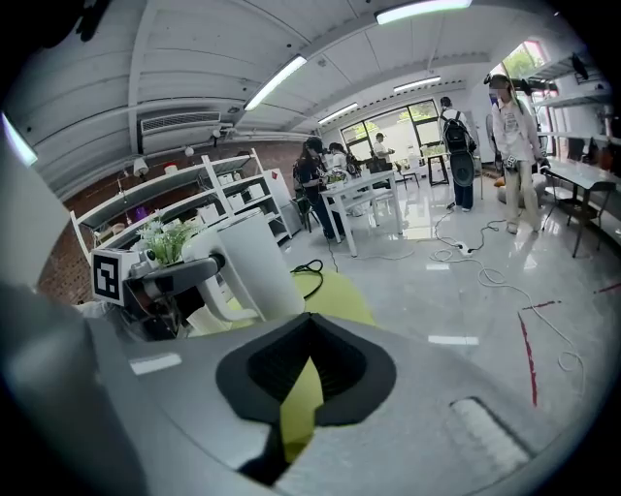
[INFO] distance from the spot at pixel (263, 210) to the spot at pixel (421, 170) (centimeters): 469
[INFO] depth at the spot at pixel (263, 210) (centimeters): 281
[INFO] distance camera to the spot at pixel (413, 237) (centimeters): 149
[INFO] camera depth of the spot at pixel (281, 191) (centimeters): 293
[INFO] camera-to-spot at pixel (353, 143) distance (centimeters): 415
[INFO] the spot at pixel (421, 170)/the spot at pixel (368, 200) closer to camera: spot at pixel (368, 200)
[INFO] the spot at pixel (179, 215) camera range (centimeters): 182
